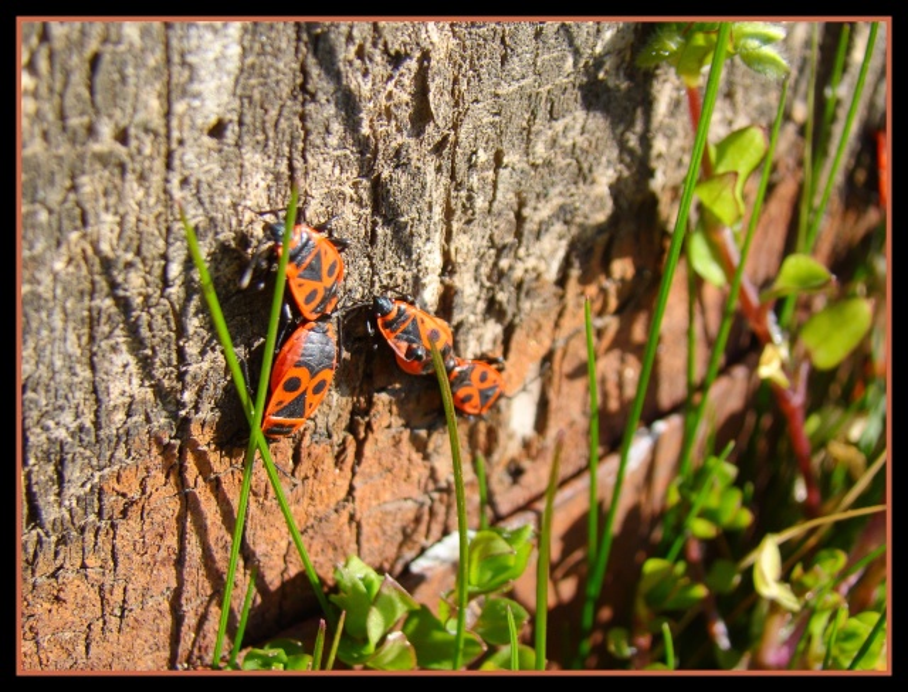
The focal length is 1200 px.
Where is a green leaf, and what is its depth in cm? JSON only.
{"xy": [738, 163], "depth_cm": 9.2}
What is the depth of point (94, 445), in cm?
7.4
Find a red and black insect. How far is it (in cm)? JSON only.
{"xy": [301, 377], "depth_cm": 7.9}
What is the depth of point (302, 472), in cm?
8.5
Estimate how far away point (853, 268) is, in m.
0.126
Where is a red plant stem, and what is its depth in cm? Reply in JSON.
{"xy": [763, 333], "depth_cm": 10.2}
